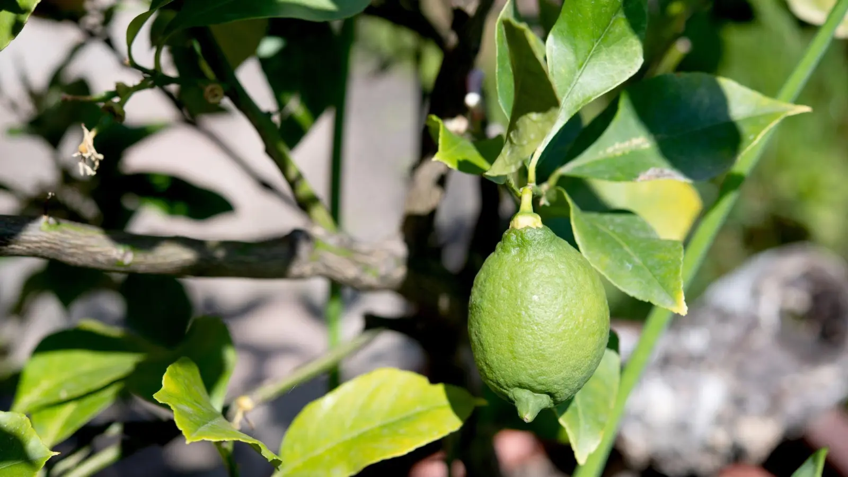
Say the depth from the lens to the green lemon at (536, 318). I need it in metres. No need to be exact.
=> 0.30
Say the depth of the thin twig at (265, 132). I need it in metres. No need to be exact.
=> 0.38
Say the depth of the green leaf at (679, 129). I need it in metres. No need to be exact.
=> 0.35
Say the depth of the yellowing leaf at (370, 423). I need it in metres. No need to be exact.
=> 0.38
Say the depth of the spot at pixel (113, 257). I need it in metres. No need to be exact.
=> 0.34
